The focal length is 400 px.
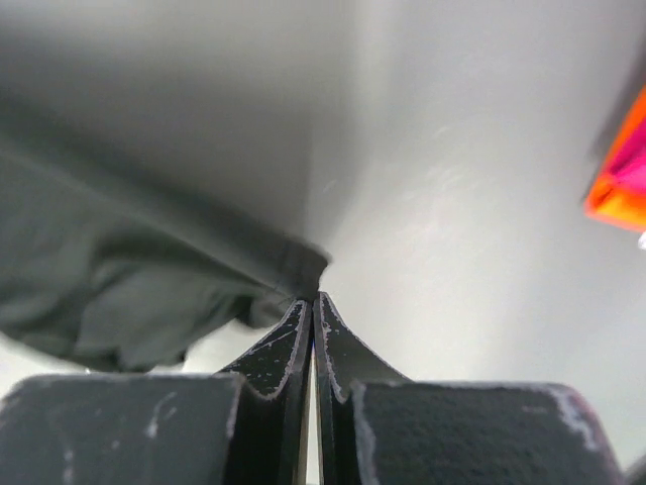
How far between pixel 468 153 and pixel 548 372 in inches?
6.85

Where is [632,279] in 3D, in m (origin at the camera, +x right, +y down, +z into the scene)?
(0.182, 0.020, 0.229)

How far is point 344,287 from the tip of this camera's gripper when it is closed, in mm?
112

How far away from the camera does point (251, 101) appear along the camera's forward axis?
20.5cm

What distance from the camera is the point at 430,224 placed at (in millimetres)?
228

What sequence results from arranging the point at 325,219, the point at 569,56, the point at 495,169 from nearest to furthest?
the point at 569,56
the point at 495,169
the point at 325,219

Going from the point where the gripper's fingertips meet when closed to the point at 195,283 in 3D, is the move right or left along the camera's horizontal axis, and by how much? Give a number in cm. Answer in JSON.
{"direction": "left", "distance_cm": 7.7}

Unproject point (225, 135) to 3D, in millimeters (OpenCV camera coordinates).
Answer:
(-53, -60, 217)

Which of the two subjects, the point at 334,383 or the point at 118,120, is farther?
the point at 118,120

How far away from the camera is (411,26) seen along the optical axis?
0.587 ft

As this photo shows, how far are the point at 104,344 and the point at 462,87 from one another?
27.6 centimetres

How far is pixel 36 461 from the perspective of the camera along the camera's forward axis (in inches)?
1.16

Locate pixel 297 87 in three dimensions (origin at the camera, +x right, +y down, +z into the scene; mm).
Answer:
(-13, -80, 199)

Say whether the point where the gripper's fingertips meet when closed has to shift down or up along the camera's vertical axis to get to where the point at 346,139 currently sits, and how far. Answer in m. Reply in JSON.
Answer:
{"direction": "up", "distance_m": 0.076}

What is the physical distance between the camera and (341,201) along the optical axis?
22.8 cm

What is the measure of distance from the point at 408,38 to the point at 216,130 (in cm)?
10.9

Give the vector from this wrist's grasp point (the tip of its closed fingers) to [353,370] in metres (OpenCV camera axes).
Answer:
(0.010, 0.004, -0.071)

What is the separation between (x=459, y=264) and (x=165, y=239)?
0.592 feet

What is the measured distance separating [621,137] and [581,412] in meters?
0.21

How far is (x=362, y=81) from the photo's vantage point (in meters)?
0.19

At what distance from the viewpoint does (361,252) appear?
24.4 centimetres

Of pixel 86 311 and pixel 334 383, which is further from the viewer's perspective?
pixel 86 311

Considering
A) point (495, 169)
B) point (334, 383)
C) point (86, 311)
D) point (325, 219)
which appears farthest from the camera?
point (86, 311)

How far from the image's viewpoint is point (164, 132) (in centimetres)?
22.0

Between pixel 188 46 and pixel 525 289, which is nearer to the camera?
pixel 188 46

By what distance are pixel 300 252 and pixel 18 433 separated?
21.4cm

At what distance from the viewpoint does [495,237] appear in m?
0.23
